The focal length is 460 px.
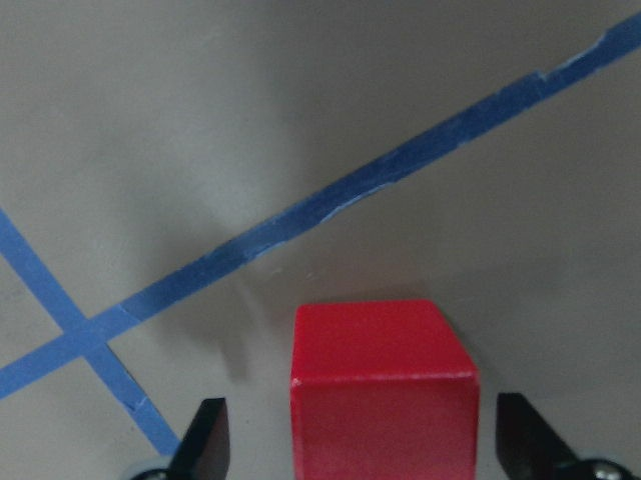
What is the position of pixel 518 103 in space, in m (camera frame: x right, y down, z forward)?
(0.063, -0.045, 0.150)

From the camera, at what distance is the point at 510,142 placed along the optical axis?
15.3cm

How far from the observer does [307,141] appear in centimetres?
15.1

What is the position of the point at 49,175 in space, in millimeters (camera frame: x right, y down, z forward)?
(-89, -22, 150)

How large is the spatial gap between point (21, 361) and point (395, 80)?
0.163 meters

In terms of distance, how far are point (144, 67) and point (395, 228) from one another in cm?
9.5

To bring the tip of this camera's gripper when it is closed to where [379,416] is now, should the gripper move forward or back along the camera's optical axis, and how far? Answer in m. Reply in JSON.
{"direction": "back", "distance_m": 0.040}

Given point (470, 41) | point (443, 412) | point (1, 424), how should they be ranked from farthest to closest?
point (1, 424), point (470, 41), point (443, 412)

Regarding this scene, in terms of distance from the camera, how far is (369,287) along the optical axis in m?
0.165

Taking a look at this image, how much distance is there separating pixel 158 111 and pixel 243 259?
2.17 inches

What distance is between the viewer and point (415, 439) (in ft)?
0.400

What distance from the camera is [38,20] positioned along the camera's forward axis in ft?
0.454

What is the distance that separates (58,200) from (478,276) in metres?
0.145

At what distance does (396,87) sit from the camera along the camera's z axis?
14.7 centimetres

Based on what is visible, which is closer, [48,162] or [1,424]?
[48,162]

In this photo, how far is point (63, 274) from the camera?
0.522 ft

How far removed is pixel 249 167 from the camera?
0.499 ft

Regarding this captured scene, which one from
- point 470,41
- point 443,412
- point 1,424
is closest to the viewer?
point 443,412

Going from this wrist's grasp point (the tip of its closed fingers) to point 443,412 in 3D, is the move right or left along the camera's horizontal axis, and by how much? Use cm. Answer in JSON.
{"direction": "right", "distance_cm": 1.9}

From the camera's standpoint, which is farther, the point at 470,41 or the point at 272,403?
the point at 272,403

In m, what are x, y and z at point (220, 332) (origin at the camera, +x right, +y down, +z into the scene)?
(-0.037, 0.033, 0.167)

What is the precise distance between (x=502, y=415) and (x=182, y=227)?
4.67 inches

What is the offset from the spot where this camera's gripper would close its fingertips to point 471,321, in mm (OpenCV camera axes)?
(42, -28, 9)

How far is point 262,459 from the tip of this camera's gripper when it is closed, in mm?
50

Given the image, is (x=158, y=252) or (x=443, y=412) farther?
(x=158, y=252)

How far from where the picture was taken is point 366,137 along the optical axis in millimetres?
151

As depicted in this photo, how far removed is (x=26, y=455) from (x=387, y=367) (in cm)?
14.9
